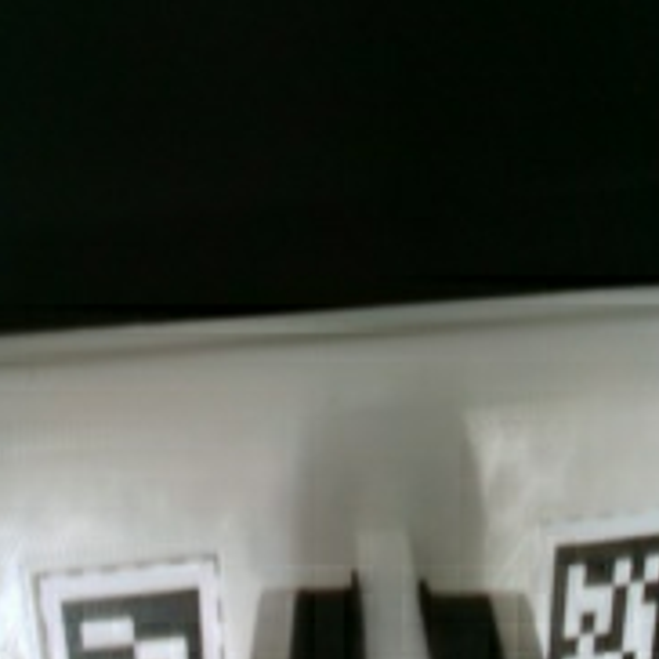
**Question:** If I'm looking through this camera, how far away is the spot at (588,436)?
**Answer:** 3.3 inches.

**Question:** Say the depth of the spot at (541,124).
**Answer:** 4.1 inches.

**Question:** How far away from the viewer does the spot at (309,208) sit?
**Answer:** 4.1 inches.

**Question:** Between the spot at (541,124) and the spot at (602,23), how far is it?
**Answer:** 0.6 inches.

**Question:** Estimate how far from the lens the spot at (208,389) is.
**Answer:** 3.2 inches.

